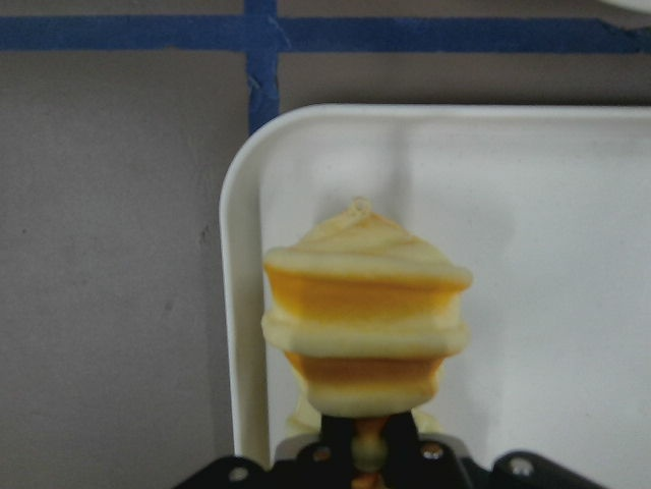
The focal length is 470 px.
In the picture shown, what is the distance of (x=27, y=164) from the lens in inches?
6.30

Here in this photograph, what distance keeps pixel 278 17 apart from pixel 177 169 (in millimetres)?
58

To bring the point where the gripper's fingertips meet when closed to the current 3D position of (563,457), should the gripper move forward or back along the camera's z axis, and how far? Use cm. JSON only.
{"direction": "forward", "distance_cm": 2.6}

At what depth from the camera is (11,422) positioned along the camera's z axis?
19.2cm

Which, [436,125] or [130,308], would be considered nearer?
[436,125]

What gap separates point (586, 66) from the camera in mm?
146

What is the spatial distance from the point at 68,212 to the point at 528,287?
163mm

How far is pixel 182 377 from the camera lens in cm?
18.3

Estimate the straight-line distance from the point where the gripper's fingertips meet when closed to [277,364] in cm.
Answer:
3.8

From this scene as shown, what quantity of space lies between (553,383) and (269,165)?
0.131 metres

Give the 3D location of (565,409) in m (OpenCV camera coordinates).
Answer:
(0.090, 0.063, 0.180)

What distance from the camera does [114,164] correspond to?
0.159 metres

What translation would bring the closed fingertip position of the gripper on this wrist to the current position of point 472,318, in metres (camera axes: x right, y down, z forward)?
(0.040, -0.031, 0.009)

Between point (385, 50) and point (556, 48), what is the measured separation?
0.053 metres

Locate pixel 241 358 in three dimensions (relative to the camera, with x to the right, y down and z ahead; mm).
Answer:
(-32, 42, 174)

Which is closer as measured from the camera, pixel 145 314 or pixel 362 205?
pixel 362 205

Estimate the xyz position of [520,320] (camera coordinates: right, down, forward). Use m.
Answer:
(0.069, 0.027, 0.170)

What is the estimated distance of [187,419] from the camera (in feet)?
0.619

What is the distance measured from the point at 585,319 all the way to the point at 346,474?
0.363 ft

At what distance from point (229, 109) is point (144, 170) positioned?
3.6 cm

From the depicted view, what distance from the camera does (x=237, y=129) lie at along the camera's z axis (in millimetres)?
155

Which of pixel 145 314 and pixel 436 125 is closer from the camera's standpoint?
pixel 436 125

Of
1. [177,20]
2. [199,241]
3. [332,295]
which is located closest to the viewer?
[332,295]

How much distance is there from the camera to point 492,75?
14.8cm

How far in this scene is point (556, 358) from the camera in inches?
6.83

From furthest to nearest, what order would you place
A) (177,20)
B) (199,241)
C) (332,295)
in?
1. (199,241)
2. (177,20)
3. (332,295)

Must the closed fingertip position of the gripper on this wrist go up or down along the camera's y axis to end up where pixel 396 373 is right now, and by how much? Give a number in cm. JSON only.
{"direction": "up", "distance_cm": 2.3}
